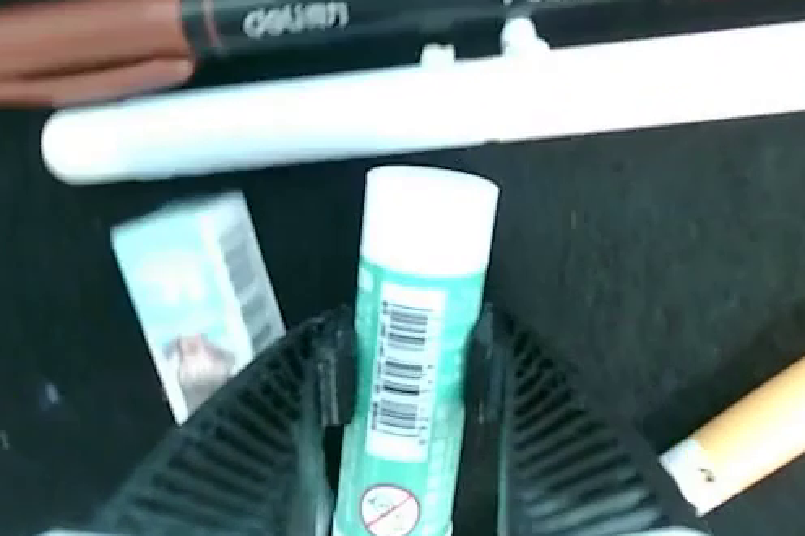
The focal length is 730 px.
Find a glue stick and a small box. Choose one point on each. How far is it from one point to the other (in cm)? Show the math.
Glue stick: at (414, 278), depth ≈ 12.0 cm
Small box: at (202, 286), depth ≈ 12.6 cm
Offset across the image ≈ 3.7 cm
Depth offset = 12.6 − 12.0 = 0.6 cm
Total distance = √(offset across the image² + depth offset²) = √(3.7² + 0.6²) = 3.7 cm
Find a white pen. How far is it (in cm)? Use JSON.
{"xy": [525, 91], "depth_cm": 11.2}
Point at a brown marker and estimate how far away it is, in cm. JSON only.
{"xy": [398, 0], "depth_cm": 11.3}
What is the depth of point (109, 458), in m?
0.15
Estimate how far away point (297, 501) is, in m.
0.09
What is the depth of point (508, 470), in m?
0.10
